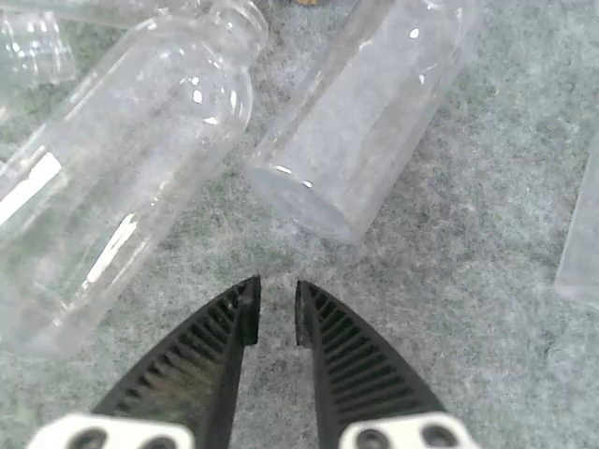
greater camera distance (the spot at pixel (101, 17), the spot at pixel (461, 50)) ... the spot at pixel (461, 50)
depth order the spot at pixel (49, 15) vs the spot at pixel (149, 405) - farther ... the spot at pixel (49, 15)
3D distance between the spot at pixel (461, 50) and the spot at pixel (392, 33) ... 0.029 meters
viewer distance to the spot at pixel (392, 33) ... 0.162 meters
direct distance the spot at pixel (149, 405)–the spot at pixel (49, 15) ... 0.132 meters
